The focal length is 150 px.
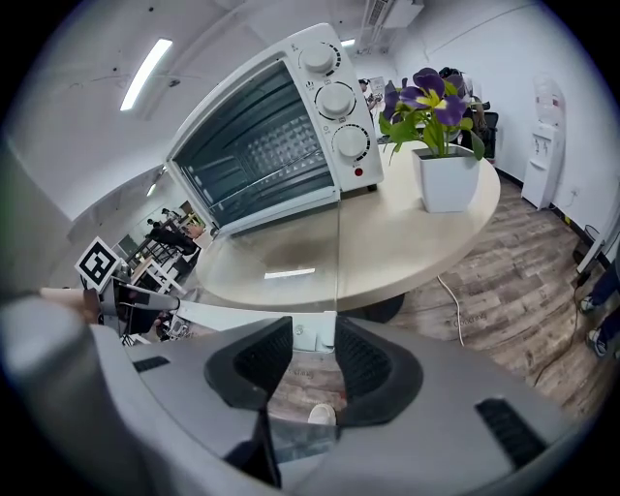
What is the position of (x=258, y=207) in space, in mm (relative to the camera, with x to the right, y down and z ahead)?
(-121, -82, 300)

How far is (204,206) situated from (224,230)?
7.9 cm

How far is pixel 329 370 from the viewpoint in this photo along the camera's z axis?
24.48 inches

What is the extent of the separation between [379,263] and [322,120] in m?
0.197

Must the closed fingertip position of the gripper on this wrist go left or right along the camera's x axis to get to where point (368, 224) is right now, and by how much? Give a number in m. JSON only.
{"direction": "right", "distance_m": 0.077}

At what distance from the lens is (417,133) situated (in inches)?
4.28

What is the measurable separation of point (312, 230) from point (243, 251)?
0.140 meters

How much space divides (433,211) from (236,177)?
0.516 meters

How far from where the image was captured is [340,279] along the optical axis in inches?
5.32

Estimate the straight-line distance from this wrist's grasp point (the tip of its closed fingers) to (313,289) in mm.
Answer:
34

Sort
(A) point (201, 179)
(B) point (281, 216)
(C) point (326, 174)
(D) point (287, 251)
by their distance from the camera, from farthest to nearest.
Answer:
1. (A) point (201, 179)
2. (B) point (281, 216)
3. (C) point (326, 174)
4. (D) point (287, 251)

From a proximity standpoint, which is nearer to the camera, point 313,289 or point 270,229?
point 313,289

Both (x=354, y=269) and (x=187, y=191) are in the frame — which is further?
(x=187, y=191)

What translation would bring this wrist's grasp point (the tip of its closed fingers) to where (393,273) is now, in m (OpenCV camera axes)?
(0.076, -0.029, 0.010)

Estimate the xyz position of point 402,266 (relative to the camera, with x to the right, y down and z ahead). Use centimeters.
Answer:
(7.8, 1.9, 11.7)

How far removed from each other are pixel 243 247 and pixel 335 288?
21.4 centimetres

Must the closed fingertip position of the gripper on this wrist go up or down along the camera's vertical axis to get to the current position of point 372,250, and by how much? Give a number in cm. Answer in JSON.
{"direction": "up", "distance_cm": 4.8}

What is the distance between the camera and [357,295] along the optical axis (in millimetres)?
118

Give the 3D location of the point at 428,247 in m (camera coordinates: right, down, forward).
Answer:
(0.109, 0.002, 0.119)

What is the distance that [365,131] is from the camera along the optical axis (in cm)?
16.3

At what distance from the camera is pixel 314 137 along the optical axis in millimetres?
375

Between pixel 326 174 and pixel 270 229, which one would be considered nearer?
pixel 326 174

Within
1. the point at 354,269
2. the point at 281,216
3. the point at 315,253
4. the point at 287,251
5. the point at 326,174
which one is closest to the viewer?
the point at 354,269

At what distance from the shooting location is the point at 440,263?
10.6cm

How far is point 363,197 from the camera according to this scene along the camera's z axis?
243 mm

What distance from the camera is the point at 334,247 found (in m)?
0.172

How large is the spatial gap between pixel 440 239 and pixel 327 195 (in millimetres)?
173
